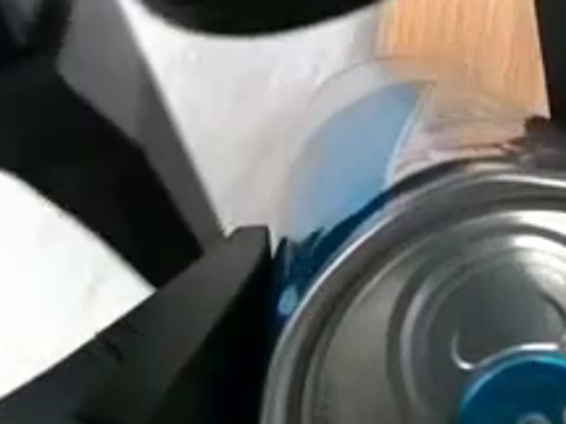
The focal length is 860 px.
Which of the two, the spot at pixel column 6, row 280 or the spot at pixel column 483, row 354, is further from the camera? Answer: The spot at pixel column 6, row 280
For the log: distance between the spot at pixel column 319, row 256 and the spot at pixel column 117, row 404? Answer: 0.023 m
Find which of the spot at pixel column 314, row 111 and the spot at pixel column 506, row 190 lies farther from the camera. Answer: The spot at pixel column 314, row 111
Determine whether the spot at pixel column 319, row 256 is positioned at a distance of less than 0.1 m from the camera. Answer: Yes
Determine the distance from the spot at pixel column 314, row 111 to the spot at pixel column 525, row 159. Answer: 0.186 m
